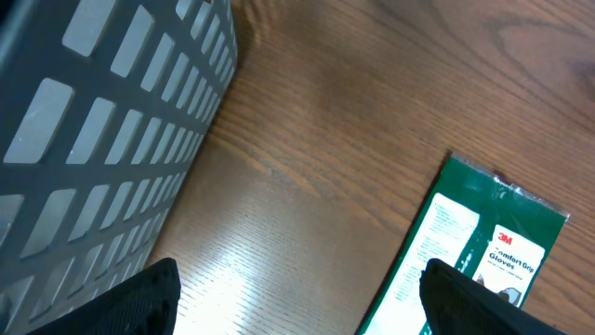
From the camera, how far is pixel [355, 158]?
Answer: Estimated at 32.5 centimeters.
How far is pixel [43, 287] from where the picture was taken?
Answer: I'd estimate 12.5 centimeters.
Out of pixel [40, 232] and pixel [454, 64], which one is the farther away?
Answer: Pixel [454, 64] is the more distant one.
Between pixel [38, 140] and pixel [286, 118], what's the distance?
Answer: Somewhere around 24.8 centimeters.
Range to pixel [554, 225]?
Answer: 31.7 centimeters, roughly.
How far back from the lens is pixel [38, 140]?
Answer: Somewhere near 8.9 centimeters.
